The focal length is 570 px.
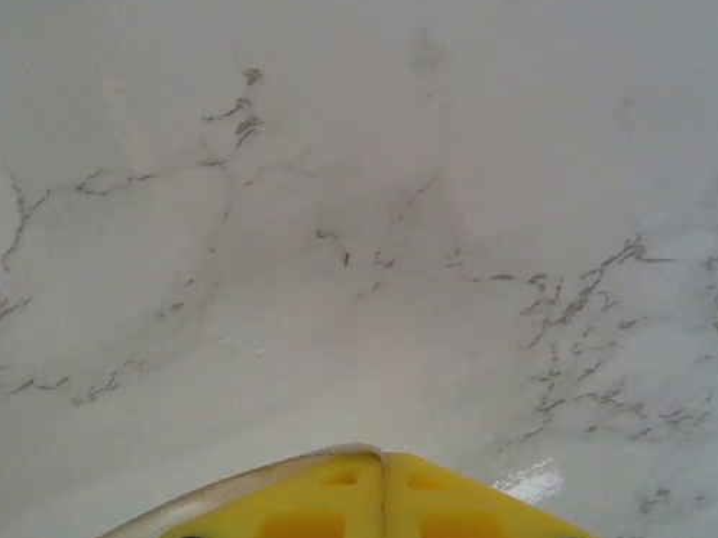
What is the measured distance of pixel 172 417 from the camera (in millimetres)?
126

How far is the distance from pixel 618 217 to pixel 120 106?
0.110 meters

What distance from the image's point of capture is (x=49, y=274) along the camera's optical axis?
12.1 cm

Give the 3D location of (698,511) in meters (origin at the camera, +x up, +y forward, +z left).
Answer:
(-0.060, 0.136, -0.083)

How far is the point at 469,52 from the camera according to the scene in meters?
0.121

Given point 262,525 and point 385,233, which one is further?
point 385,233

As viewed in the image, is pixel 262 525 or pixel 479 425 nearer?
pixel 262 525

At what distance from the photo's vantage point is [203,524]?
0.225 ft

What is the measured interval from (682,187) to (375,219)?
0.071m

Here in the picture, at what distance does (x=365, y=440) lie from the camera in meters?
0.129

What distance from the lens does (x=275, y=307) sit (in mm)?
125

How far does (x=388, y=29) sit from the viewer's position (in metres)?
0.119

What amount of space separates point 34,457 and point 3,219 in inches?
2.04

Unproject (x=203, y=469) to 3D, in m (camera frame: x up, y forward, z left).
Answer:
(-0.045, 0.128, 0.034)

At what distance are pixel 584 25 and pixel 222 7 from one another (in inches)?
3.05

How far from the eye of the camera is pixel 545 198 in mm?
125

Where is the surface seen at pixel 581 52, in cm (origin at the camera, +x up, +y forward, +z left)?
(4.7, 12.2, -4.9)

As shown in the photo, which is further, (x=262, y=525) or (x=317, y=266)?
(x=317, y=266)

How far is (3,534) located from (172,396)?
4.8 centimetres

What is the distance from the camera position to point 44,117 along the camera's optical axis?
0.386 ft

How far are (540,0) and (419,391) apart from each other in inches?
3.53
